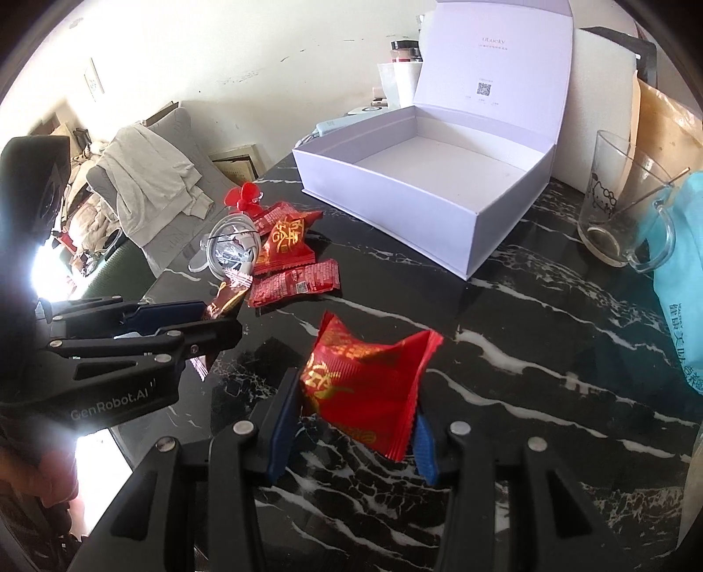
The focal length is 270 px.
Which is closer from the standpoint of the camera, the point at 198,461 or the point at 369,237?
the point at 198,461

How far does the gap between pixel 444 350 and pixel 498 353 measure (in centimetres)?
3.6

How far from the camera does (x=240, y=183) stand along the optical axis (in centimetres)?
94.1

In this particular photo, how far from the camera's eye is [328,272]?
0.207 meters

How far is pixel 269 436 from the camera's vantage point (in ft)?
0.244

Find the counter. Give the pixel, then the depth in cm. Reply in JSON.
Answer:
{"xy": [527, 330], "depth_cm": 15.6}

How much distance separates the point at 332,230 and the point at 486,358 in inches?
6.91

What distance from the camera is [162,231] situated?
70.4 cm

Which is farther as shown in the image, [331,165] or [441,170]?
[441,170]

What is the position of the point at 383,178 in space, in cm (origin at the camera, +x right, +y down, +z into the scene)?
(2.5, -9.5, 18.7)

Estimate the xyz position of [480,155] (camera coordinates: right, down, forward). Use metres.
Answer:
(0.180, -0.204, 0.299)

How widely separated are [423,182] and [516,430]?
0.846 ft

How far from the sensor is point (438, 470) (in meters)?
0.064

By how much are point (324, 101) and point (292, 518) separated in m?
0.815

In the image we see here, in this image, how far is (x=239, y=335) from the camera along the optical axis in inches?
6.02

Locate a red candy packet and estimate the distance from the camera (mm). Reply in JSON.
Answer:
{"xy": [365, 383], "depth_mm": 95}

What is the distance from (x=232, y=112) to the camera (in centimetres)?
70.8

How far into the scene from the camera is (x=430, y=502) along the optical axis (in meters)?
0.110

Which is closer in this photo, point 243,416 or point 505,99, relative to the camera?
point 243,416
